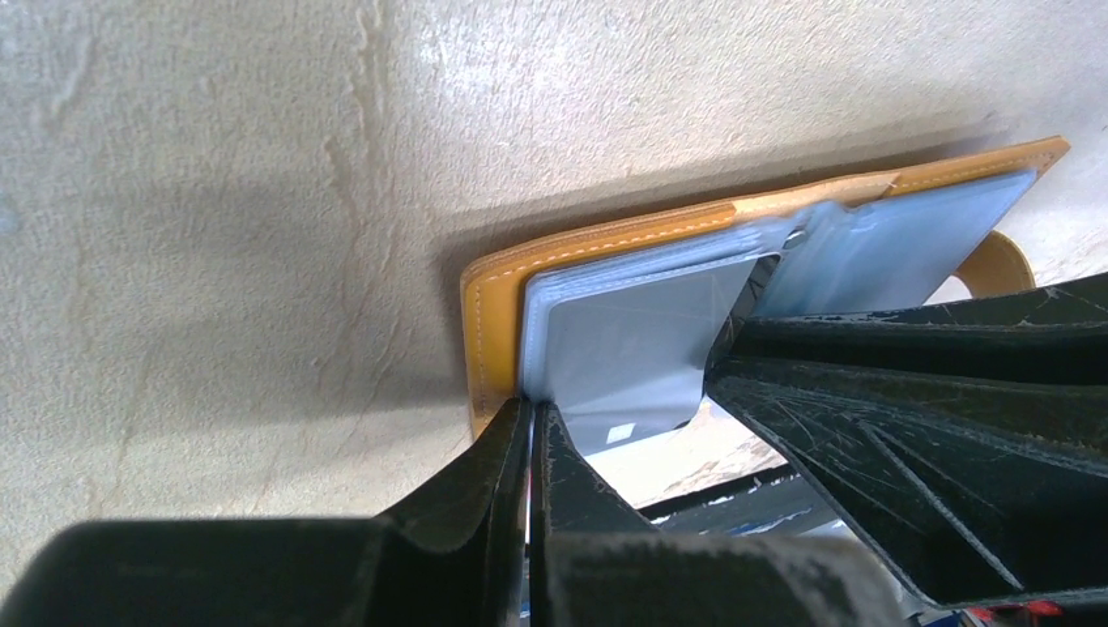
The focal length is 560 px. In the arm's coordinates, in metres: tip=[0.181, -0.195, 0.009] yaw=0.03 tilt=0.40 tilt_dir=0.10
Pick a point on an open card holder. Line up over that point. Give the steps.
Open card holder: pixel (486, 314)
Spot straight below the gripper: (522, 389)
Gap right in the picture ≈ -0.010 m
Gap up in the picture ≈ 0.042 m
Picture right, in the arm's axes = (cos(yaw), sin(yaw)) = (cos(0.03), sin(0.03)) = (1.000, 0.030)
Picture up, in the arm's axes = (-sin(yaw), cos(yaw)) = (-0.030, 1.000)
Move = gap right × picture right + gap up × picture up = -0.010 × (1.000, 0.030) + 0.042 × (-0.030, 1.000) = (-0.011, 0.042) m
New position = tip + move = (0.181, -0.195) + (-0.011, 0.042) = (0.170, -0.153) m
Distance to move = √((-0.011)² + 0.042²) = 0.043 m
Already lined up (within 0.02 m)? 0.043 ≥ 0.02, so no
